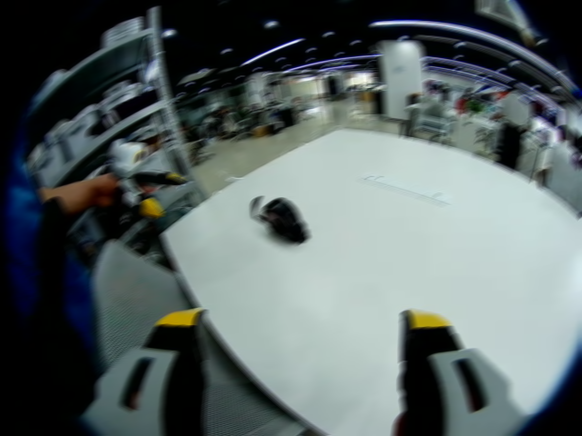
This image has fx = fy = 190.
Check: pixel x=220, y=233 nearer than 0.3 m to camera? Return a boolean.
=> false
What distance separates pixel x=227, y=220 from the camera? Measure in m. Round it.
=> 0.5
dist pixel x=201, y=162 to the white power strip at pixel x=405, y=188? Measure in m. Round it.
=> 5.1
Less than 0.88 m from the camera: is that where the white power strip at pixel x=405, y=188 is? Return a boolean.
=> true
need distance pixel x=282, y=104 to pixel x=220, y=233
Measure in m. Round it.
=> 5.9
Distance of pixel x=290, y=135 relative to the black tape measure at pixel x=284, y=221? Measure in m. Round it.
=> 4.5
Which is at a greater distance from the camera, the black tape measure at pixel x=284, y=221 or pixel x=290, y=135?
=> pixel x=290, y=135
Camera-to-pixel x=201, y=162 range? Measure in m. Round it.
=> 4.4
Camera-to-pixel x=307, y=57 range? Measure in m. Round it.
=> 5.0
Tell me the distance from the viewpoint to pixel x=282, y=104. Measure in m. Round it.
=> 5.1
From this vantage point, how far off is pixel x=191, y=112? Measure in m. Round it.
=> 5.1
